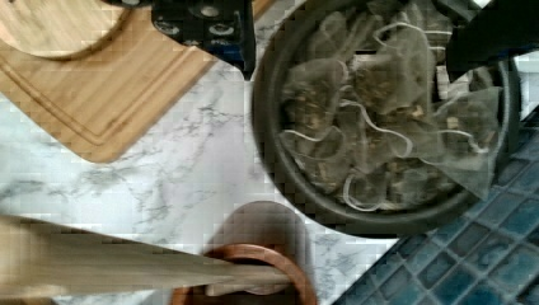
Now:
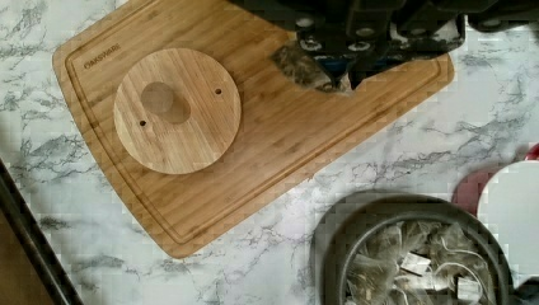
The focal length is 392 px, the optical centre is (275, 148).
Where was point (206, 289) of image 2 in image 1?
[148, 194]
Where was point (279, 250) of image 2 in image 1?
[226, 132]
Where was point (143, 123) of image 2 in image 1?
[12, 0]
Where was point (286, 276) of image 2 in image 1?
[241, 160]
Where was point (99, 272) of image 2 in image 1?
[18, 201]
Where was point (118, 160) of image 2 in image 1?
[3, 61]
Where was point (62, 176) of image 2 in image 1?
out of view
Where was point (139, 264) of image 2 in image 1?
[61, 183]
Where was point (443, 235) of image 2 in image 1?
[404, 11]
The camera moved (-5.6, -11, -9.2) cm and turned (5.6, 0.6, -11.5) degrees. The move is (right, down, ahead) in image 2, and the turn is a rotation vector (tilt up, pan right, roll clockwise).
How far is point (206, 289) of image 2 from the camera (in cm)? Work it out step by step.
Same point in image 1: (148, 194)
Lens distortion: small
Corrected for the turn = (148, 194) rotated by (-5.6, -0.6, 11.5) degrees = (131, 206)
Parallax in y = 206 − 289 = -83 px
Pixels from centre = 206 − 148 = 58 px
Depth = (focal length × move down − pixels from centre × move ahead) ÷ parallax = (392 × (-11) − 58 × (-9.2)) ÷ (-83) = (-4312 − (-533.6)) ÷ (-83) = -3778.4 ÷ (-83) = 45.5 cm
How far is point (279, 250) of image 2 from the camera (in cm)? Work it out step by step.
Same point in image 1: (226, 132)
Lens distortion: small
Corrected for the turn = (226, 132) rotated by (-5.6, -0.6, 11.5) degrees = (222, 160)
Parallax in y = 160 − 250 = -90 px
Pixels from centre = 160 − 148 = 12 px
Depth = (focal length × move down − pixels from centre × move ahead) ÷ parallax = (392 × (-11) − 12 × (-9.2)) ÷ (-90) = (-4312 − (-110.4)) ÷ (-90) = -4201.6 ÷ (-90) = 46.7 cm
